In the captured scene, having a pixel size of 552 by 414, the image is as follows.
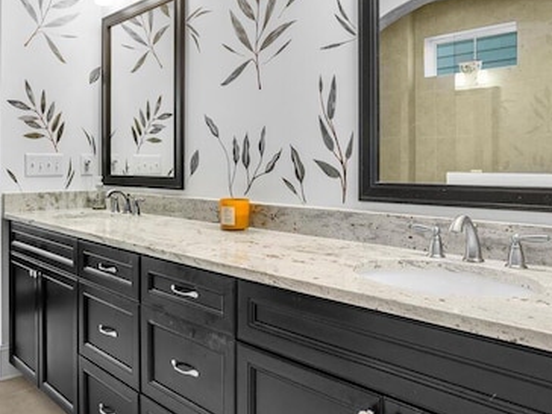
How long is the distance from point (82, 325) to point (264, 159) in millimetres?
994

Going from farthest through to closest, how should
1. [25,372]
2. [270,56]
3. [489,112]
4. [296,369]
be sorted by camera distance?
[25,372] → [270,56] → [489,112] → [296,369]

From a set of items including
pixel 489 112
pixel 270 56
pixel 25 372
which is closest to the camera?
pixel 489 112

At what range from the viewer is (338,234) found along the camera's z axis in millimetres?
1774

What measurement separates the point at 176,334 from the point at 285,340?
44 cm

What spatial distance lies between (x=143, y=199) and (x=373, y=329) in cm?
180

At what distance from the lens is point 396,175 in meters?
1.66

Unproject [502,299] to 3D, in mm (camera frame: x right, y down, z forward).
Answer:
(432, 175, 1021)

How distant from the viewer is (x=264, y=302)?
1276 mm

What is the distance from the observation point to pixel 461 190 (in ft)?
4.98

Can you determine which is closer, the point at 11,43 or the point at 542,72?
the point at 542,72

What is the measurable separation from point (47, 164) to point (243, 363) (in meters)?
1.94

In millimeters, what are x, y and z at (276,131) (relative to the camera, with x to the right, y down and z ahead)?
(-2, -308, 1991)

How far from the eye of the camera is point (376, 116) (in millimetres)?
1674

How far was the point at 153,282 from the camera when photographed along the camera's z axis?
5.26 feet

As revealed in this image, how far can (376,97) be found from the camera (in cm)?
167

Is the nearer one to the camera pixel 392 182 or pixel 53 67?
pixel 392 182

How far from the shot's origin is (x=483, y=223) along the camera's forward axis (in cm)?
145

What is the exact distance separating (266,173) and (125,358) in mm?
882

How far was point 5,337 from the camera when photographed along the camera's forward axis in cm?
255

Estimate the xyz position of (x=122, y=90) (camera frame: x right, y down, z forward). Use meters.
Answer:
(-0.88, -0.66, 2.71)

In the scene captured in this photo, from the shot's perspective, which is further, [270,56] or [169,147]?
[169,147]

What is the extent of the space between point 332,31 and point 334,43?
0.15 ft
